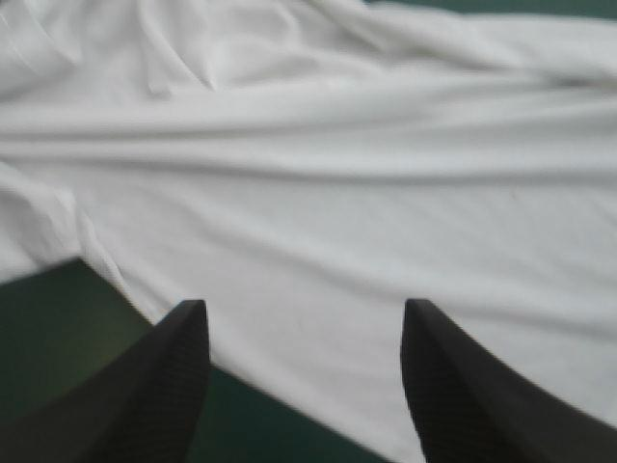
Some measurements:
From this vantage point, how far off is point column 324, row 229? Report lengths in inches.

12.0

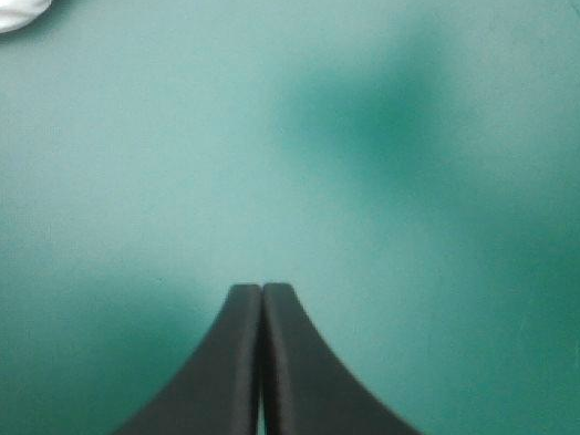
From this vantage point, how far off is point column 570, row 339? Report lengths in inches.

9.0

